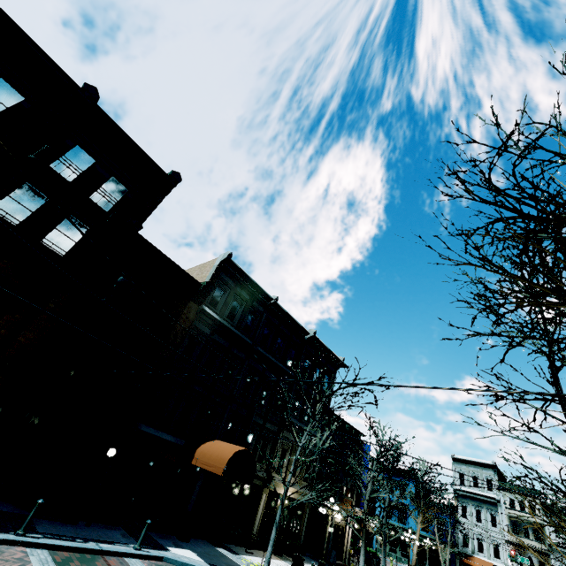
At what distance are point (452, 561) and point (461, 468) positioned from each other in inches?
419

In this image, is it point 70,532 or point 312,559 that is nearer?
point 70,532

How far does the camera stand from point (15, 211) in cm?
1120

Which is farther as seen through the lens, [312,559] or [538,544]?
[538,544]

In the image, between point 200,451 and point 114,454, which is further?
point 200,451

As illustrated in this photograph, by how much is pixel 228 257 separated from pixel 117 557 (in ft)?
46.9

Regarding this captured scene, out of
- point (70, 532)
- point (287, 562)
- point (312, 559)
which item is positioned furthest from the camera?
point (312, 559)

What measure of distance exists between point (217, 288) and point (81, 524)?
40.1 ft

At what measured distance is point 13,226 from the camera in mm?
10477

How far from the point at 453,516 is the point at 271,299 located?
41630 mm

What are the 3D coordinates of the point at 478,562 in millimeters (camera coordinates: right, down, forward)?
(22997, 33010, 33375)

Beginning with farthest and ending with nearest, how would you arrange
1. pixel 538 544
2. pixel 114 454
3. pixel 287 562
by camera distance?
pixel 538 544 > pixel 287 562 > pixel 114 454

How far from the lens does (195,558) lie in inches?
462

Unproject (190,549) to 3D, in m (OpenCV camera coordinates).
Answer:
(-4.12, 11.87, 12.60)

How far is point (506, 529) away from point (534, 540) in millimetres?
2946

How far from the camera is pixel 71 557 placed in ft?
27.9

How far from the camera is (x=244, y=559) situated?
548 inches

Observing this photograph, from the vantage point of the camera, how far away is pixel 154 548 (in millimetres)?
11141

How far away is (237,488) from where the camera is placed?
1691 cm

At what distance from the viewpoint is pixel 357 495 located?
1001 inches

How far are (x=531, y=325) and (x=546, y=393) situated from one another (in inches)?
30.1

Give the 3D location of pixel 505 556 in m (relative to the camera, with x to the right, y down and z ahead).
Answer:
(26.18, 32.22, 33.31)

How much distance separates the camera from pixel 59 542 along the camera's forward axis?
8.77 metres
